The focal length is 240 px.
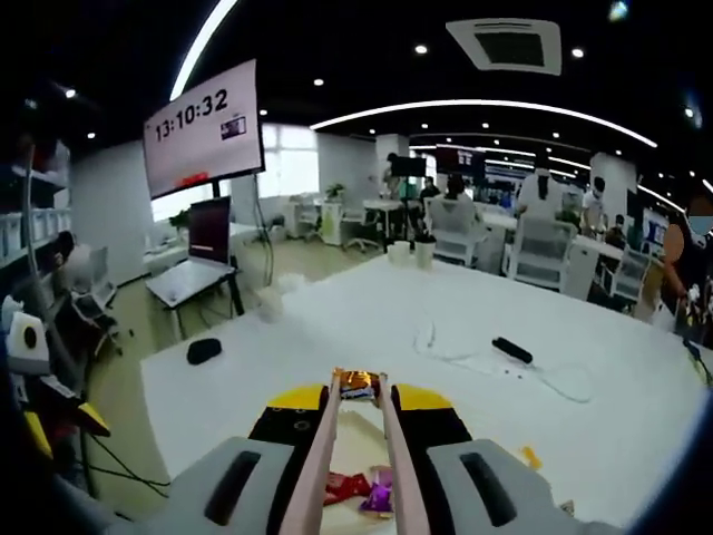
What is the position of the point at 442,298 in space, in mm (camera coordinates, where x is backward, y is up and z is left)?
(-736, -70, -268)

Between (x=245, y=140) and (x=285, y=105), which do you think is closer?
(x=245, y=140)

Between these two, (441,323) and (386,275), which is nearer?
(441,323)

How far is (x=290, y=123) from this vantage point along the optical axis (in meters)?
4.23

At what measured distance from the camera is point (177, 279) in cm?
64.3

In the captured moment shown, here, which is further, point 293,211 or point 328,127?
point 328,127

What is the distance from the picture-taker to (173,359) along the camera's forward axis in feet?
1.41

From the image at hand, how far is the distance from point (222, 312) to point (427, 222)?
220.6 centimetres

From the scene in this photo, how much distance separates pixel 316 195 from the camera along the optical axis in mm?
4941

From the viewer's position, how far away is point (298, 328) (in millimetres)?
595

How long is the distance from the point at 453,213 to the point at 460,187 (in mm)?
367

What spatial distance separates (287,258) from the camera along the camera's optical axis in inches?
142.93

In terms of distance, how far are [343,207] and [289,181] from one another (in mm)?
1795

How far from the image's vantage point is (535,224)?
51.96 inches

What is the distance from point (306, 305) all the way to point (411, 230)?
12.242 feet

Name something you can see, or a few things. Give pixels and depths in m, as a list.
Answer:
- cream container (357, 433): 0.311 m
- orange snack packet (357, 382): 0.118 m
- clock screen (205, 128): 0.480 m

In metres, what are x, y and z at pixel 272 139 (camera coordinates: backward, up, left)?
(-4.104, 2.872, 1.852)

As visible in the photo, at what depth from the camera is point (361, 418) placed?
0.31m
